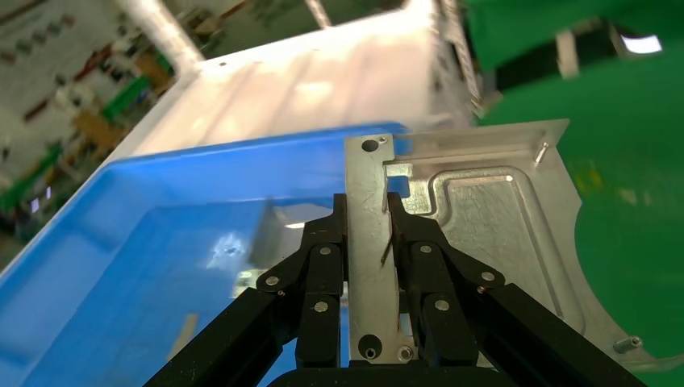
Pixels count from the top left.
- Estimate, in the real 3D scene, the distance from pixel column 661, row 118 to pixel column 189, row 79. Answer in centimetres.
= 91.8
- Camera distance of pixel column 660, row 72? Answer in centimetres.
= 60.3
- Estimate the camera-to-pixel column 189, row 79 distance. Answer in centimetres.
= 82.4
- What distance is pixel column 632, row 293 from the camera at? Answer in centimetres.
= 41.0
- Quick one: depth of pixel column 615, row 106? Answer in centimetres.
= 60.3
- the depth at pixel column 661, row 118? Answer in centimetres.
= 54.6
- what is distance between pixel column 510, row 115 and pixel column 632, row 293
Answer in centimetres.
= 42.4
